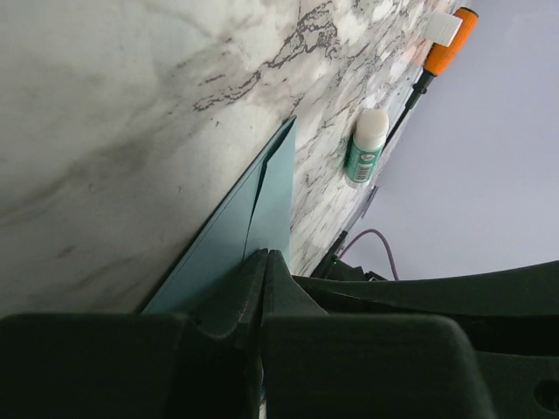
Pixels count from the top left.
farthest of the surface at (258, 68) and the surface at (101, 72) ... surface at (258, 68)
the surface at (78, 77) camera depth (millimeters) ... 39
range to the surface at (437, 248) (millimeters) ... 797
the surface at (145, 234)-to-surface at (394, 33) depth gap (millimeters) ... 102
